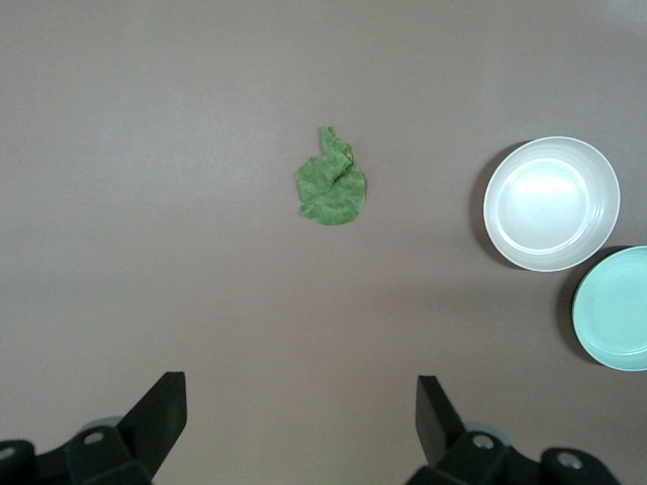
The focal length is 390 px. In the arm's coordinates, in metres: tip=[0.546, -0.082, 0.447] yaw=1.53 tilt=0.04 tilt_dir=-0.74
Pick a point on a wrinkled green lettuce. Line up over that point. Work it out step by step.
Wrinkled green lettuce: pixel (331, 182)
Where the gripper would land: (327, 253)
Offset right in the image ≈ 0.009 m
Offset up in the image ≈ 0.108 m
Image right, in the arm's axes = (cos(yaw), sin(yaw)) = (cos(1.53), sin(1.53)) = (0.041, 0.999)
Image up, in the arm's axes = (-sin(yaw), cos(yaw)) = (-0.999, 0.041)
Move = offset right × image right + offset up × image up = 0.009 × (0.041, 0.999) + 0.108 × (-0.999, 0.041) = (-0.108, 0.013) m
New position = tip + move = (0.546, -0.082) + (-0.108, 0.013) = (0.438, -0.069) m
Length of the move = √((-0.108)² + 0.013²) = 0.109 m
Lined up before the move (within 0.02 m)? 0.109 ≥ 0.02, so no
